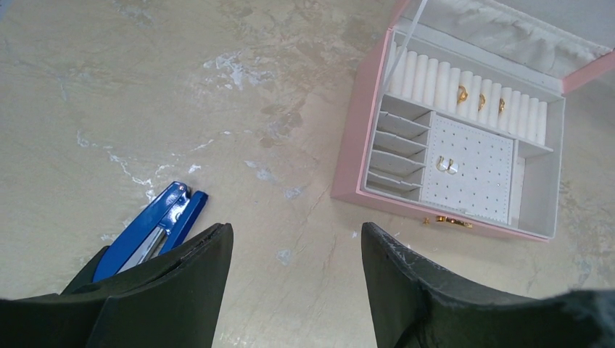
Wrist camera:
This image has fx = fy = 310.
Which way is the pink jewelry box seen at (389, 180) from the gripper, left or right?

Right for the pink jewelry box.

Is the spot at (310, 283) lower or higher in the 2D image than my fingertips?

The spot at (310, 283) is lower in the 2D image.

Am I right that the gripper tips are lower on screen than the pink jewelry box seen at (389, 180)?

Yes.

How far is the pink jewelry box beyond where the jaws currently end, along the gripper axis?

Around 0.113 m to go.

